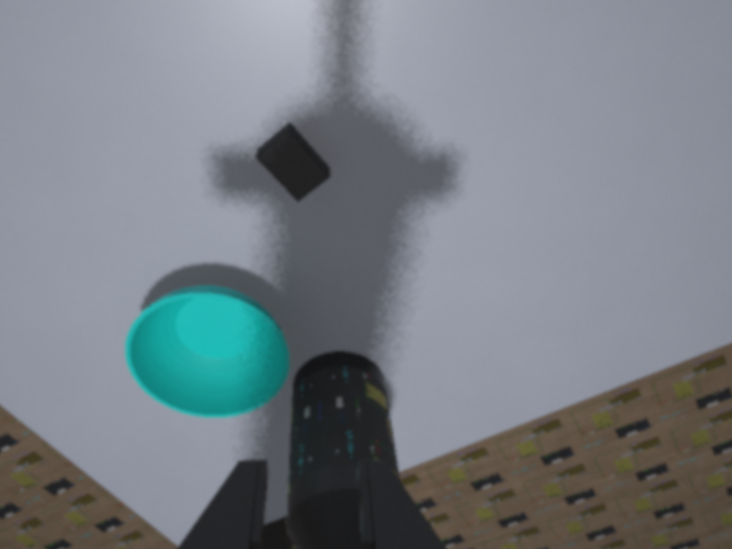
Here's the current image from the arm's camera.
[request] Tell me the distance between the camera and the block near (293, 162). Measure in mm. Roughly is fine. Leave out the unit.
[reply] 280
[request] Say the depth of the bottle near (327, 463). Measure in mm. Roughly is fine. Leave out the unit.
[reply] 293
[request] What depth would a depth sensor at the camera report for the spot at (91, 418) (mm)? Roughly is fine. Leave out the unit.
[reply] 381
